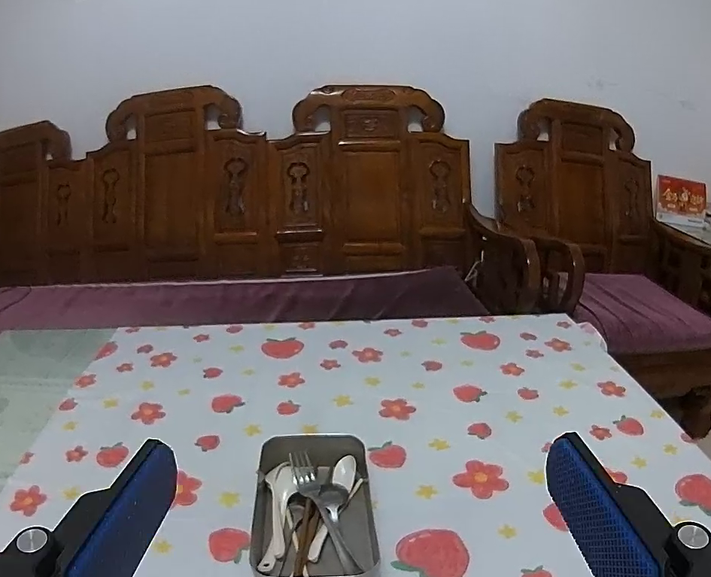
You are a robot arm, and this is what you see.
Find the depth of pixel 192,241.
154.4 cm
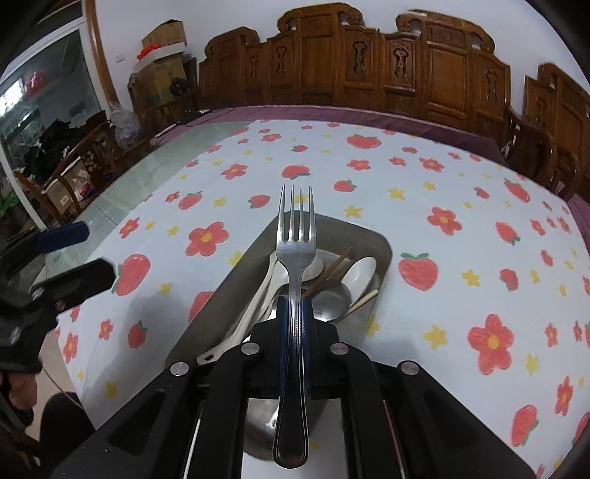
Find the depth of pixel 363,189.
33.6 cm
